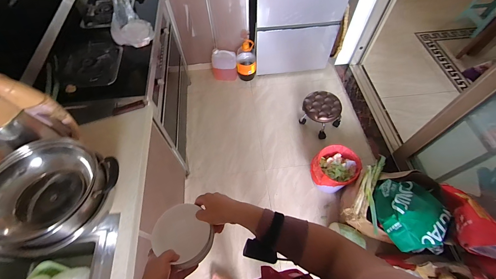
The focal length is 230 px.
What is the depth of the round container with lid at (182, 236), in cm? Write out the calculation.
Edge pixels: (182, 203), (182, 269)
Actual size: about 14.8 cm
Size in pixels = 269 - 203 = 66 px
Depth = focal length * actual size / size in pixels = 230 * 14.8 / 66 = 51.6 cm
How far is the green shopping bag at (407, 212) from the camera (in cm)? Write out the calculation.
Edge pixels: (376, 216), (451, 216)
Actual size: about 35.5 cm
Size in pixels = 451 - 376 = 75 px
Depth = focal length * actual size / size in pixels = 230 * 35.5 / 75 = 108.9 cm
